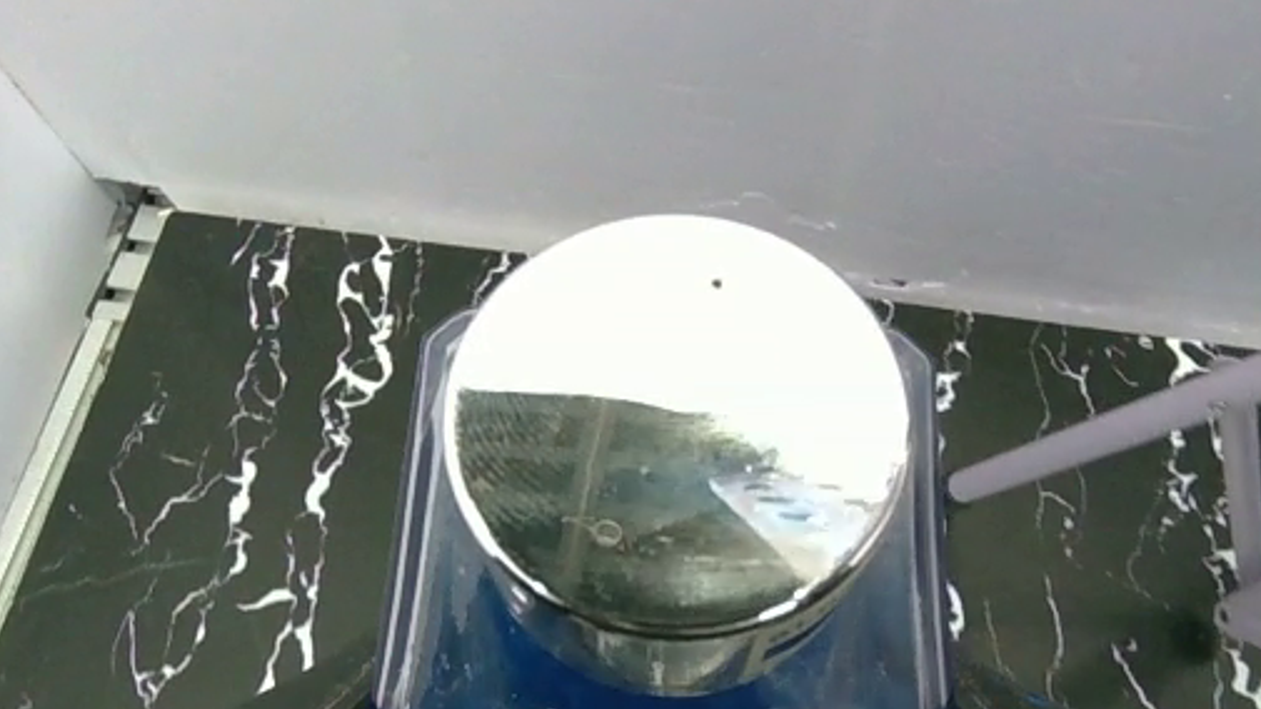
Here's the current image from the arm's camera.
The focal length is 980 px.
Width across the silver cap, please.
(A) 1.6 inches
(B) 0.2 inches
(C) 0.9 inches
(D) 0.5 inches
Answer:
A
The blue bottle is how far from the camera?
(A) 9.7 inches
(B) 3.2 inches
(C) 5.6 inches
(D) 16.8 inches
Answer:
B
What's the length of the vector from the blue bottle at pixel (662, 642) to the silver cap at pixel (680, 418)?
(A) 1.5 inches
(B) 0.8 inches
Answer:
B
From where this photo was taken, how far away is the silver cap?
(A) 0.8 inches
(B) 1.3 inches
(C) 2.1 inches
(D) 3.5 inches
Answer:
D
